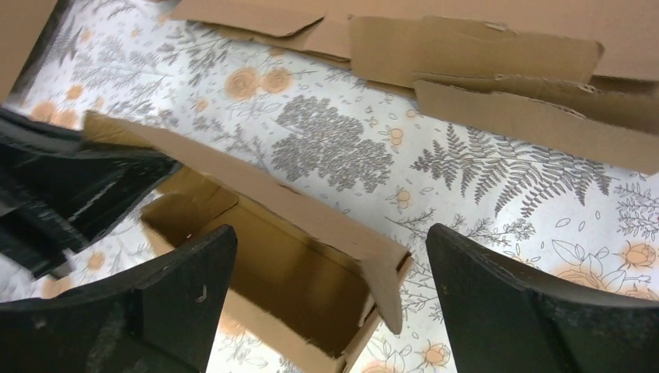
**Question:** In the photo, does the box located at (319, 266) appear to the left of the hand? (yes/no)
**Answer:** Yes

**Question:** how far is the box located at (319, 266) in front of gripper along the direction its pointing
**Answer:** 4.9 cm

**Question:** How far must I push the gripper forward so the fingertips line up with the floral cloth located at (408, 170)?
**Answer:** 12.9 cm

**Question:** What's the sideways correction so the jaws line up with the floral cloth located at (408, 170)?
**Answer:** Right: 7.0 cm

